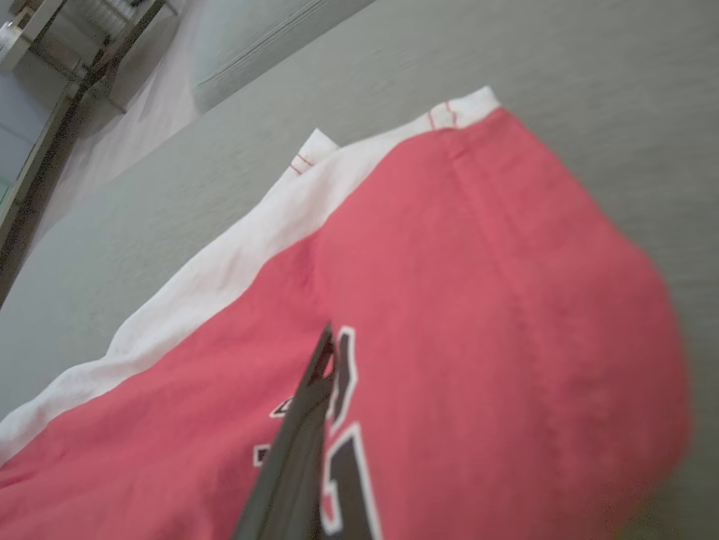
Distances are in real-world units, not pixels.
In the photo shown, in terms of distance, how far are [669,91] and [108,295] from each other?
0.30 meters

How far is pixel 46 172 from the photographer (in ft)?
6.96

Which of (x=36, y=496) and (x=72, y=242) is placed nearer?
(x=36, y=496)

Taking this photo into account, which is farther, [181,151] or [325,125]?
[181,151]

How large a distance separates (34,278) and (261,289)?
0.40m

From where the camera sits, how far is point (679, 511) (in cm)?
6.8

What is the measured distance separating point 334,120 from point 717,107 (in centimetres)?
14.2

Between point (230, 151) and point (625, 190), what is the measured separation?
0.21 metres

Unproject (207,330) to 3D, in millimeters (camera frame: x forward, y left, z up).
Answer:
(134, 57, -22)

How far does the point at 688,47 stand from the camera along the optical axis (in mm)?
110

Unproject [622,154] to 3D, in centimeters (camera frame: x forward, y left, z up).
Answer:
(10.5, -7.2, 3.2)

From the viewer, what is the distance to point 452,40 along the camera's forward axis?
0.17 meters

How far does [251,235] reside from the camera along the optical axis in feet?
0.45

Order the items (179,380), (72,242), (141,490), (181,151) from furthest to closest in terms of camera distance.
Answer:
(72,242) → (181,151) → (179,380) → (141,490)

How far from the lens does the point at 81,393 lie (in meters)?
0.16

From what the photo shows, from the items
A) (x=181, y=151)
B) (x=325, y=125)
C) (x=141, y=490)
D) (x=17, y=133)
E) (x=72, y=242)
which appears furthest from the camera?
(x=17, y=133)

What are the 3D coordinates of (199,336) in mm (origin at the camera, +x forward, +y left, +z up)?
(136, 60, -25)

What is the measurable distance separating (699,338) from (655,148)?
53 mm

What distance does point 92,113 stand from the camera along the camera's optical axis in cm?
209.6

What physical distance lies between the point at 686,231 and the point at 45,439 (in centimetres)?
24.1

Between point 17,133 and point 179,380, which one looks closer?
point 179,380

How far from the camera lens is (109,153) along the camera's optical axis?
1.63 metres

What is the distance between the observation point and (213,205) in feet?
0.70
